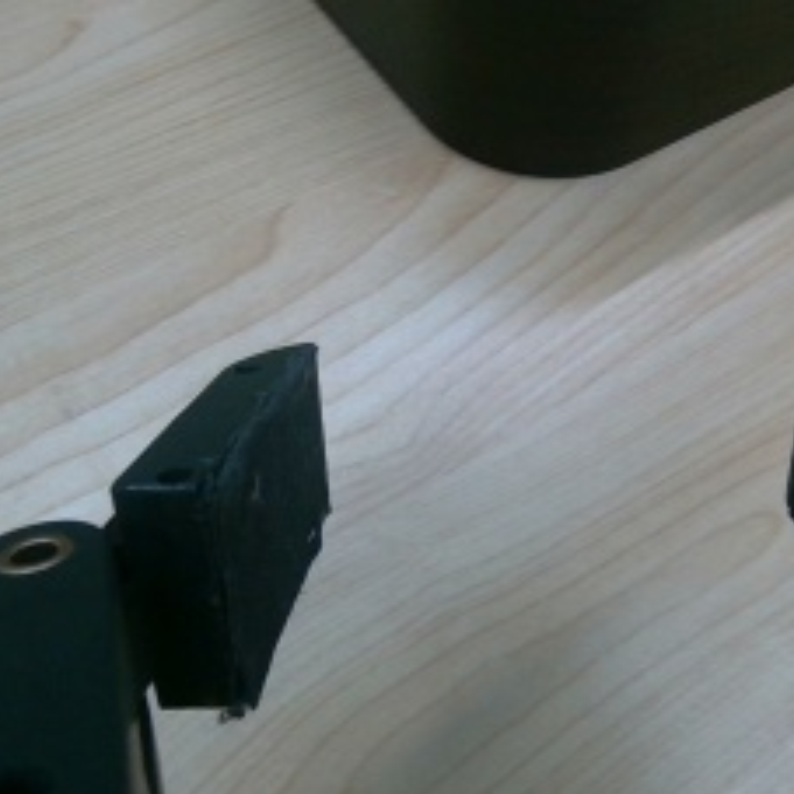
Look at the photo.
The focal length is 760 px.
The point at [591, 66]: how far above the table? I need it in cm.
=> about 3.6 cm
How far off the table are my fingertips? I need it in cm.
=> about 5.4 cm
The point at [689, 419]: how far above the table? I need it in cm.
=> about 0.0 cm
